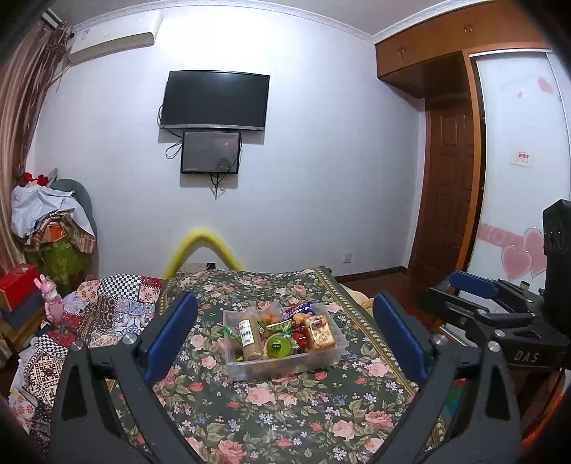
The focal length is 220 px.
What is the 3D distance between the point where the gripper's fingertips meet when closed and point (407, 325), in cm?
7.4

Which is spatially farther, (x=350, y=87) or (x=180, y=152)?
(x=350, y=87)

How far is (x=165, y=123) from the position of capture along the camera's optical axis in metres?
1.168

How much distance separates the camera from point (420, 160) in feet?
6.516

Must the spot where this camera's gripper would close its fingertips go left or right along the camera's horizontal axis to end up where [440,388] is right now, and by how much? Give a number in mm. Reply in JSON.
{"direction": "right", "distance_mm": 51}

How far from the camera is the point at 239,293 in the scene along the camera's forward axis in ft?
2.320

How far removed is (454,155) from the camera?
156.9 cm

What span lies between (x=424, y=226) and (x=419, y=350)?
7.888ft

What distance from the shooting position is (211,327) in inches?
19.92

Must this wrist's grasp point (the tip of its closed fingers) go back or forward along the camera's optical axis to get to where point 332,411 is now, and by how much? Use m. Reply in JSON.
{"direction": "forward", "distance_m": 0.163}

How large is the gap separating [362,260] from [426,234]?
0.767m

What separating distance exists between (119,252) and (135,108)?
1079 mm

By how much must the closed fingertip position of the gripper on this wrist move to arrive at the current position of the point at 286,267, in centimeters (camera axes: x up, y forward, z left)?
(-27.6, 169.8, -0.3)

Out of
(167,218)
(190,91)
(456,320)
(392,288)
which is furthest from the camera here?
(392,288)

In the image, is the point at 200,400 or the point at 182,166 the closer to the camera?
the point at 200,400

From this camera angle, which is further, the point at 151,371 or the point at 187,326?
the point at 187,326

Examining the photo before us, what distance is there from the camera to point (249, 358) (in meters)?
0.358

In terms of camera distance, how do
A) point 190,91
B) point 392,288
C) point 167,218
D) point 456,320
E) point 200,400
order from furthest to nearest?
point 392,288
point 167,218
point 190,91
point 200,400
point 456,320

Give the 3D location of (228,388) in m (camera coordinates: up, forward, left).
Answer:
(-0.318, 0.348, 0.117)

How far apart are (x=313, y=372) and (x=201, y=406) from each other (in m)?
0.249

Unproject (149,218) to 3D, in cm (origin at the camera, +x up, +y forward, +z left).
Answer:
(8.8, 135.6, 98.5)

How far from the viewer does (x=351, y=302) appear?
26.73 inches

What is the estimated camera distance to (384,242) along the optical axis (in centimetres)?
214.1

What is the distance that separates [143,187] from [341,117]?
163.4cm

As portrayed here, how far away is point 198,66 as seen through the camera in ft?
3.823

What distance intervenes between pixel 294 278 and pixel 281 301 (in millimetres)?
176

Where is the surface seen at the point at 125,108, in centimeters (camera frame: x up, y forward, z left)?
(88.2, 107.5, 116.5)
